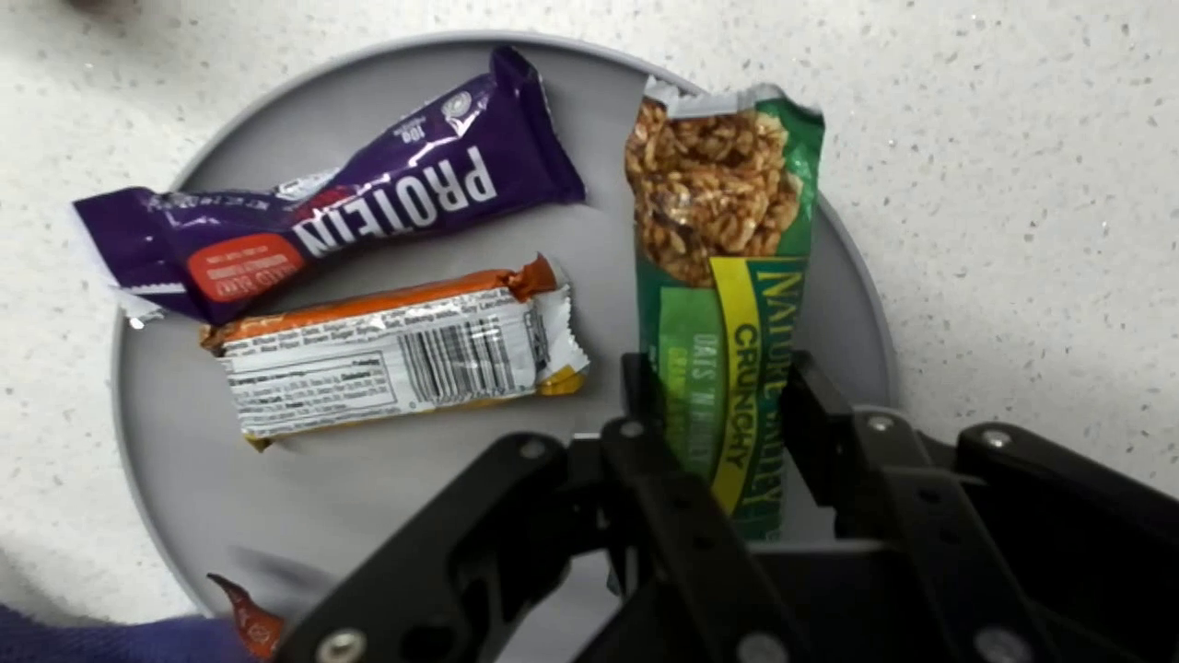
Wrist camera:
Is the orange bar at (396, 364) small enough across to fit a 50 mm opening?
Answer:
yes
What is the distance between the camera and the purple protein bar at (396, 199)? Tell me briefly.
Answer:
192 mm from the camera.
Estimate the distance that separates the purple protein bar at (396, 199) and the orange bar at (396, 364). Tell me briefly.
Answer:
Roughly 50 mm in a straight line.
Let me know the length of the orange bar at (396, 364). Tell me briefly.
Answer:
About 111 mm.
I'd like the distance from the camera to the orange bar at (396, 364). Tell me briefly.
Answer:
About 207 mm.
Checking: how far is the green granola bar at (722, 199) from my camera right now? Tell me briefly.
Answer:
Around 142 mm.
